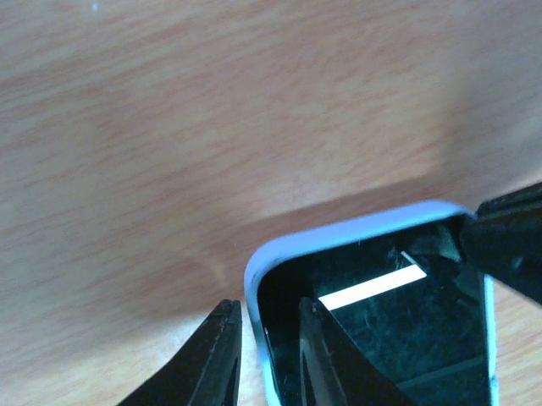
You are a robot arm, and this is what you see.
measured distance the spot at pixel x=434, y=188 to the spot at pixel x=127, y=58 (millimeters)	98
d_depth(the spot at pixel x=492, y=314, the spot at pixel x=241, y=15) (millimeters)	21
the spot at pixel x=69, y=200 distance from lens (millimeters)	90
Euclidean the spot at pixel x=241, y=15–the spot at pixel x=69, y=200 (millimeters)	68
the spot at pixel x=127, y=334 ↔ the spot at pixel x=492, y=314 distance (millimeters)	117
